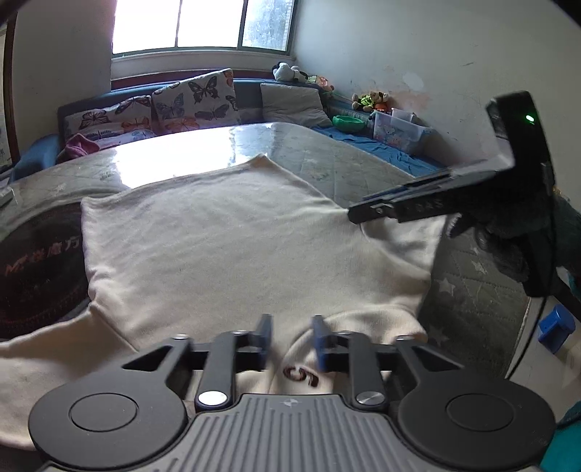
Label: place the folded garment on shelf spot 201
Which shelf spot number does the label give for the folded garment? Shelf spot 201
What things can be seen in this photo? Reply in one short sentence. There is a cream garment, a dark table, a black robot arm, a gripper, a couch with cushions, a window, some toys and a plastic bin.
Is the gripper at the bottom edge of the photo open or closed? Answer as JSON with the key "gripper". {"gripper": "open"}
Tell me the distance from the viewpoint to the cream sweater seen at (225, 232). [cm] 25.5
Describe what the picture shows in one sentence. A cream long-sleeved garment lies spread out on a dark table in a room with a couch and a window, while a black robot arm reaches in from the right.
